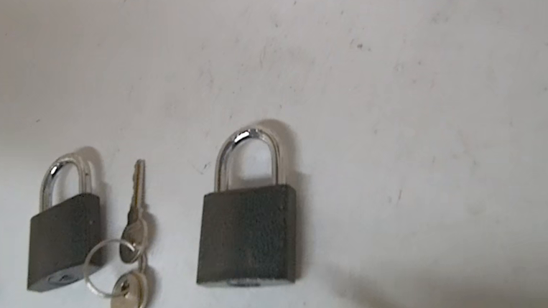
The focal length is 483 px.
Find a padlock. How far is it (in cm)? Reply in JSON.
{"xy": [246, 242], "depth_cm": 15.2}
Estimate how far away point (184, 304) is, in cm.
16.5
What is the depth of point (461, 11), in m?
0.158
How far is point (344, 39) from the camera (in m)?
0.175
